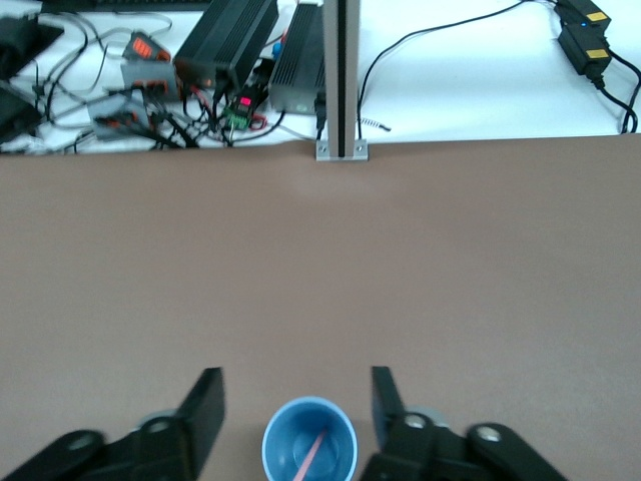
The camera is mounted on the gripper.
farther of point column 139, row 296 and the chopstick at column 311, row 456 ... point column 139, row 296
camera depth of point column 71, row 187 ... 0.591m
measured depth of point column 265, row 148 ... 0.616m
depth to point column 297, row 353 ... 0.456m
viewer distance to point column 26, row 283 ... 0.514m
less depth (point column 139, row 117 vs point column 433, row 297) ... point column 433, row 297
3D dist the chopstick at column 311, row 456 to point column 265, row 148 ... 0.439m
